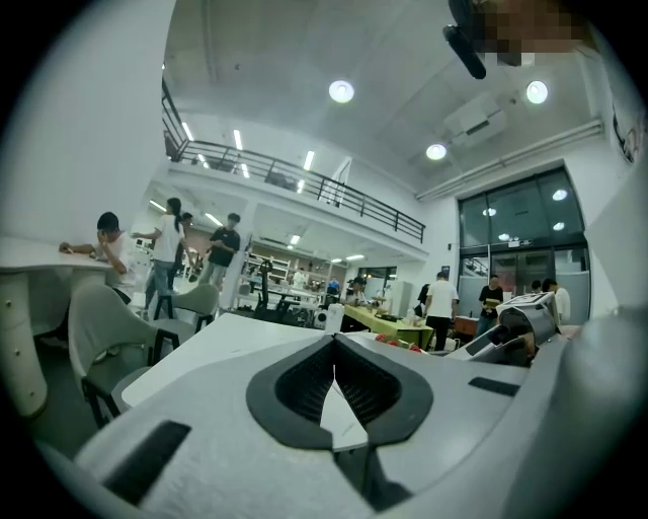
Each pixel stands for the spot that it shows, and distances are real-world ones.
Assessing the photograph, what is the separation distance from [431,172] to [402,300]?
186.28 inches

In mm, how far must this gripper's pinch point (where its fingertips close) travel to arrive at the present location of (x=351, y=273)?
5982

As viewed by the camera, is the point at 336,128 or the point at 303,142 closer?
the point at 336,128

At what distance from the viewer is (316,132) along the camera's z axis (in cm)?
376.9

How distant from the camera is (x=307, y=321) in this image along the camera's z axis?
3.093 meters

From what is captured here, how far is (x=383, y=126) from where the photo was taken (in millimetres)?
3391

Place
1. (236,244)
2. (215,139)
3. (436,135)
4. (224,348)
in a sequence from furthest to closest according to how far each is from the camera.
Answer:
1. (215,139)
2. (436,135)
3. (236,244)
4. (224,348)

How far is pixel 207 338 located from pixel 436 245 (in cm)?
574.5

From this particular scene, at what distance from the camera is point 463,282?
3.650 meters

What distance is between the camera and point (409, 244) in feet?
14.269

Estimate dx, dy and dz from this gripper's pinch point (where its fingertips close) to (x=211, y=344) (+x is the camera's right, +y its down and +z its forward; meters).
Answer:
(-0.401, 0.229, 0.291)

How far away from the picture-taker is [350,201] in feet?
13.189

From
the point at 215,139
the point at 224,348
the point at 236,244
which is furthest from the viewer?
the point at 215,139

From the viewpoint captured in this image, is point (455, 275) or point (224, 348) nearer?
point (224, 348)

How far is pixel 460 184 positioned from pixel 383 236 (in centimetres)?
322.2

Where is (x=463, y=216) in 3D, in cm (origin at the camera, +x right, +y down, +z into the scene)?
(443.2, -143.8, 398.8)

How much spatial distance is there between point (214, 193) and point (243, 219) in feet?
3.423

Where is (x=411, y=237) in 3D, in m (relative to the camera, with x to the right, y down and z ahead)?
(2.806, -0.756, 4.790)

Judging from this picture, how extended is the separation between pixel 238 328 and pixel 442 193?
20.379 ft

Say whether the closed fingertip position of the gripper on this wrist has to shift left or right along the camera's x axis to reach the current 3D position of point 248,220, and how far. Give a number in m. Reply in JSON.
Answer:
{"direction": "left", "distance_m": 1.646}

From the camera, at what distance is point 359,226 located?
12.495ft

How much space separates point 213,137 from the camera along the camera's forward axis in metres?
4.015

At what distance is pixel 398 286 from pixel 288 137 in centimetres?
635.0

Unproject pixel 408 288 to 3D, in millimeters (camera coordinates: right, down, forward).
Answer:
(2824, 1002, 5014)

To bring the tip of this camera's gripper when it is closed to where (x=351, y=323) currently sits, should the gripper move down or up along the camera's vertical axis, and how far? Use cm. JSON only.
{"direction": "down", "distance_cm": 100.4}

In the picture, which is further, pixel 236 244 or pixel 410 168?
pixel 410 168

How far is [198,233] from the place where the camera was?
17.001 feet
